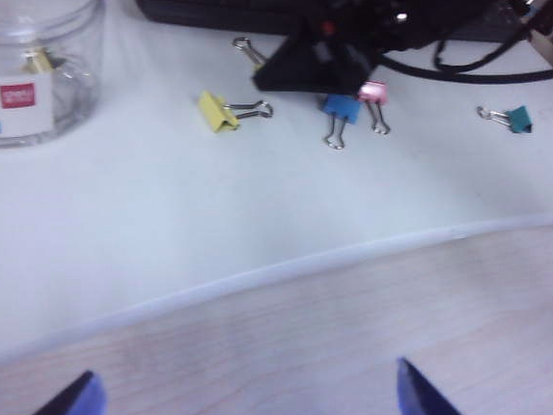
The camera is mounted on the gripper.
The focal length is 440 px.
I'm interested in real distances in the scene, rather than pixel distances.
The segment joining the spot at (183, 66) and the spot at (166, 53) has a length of 1.5 cm.
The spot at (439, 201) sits 30.3 cm from the camera.
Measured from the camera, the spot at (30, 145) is 22.1 cm away.
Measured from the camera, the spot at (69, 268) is 19.4 cm away.
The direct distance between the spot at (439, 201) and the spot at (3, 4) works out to 30.7 cm.
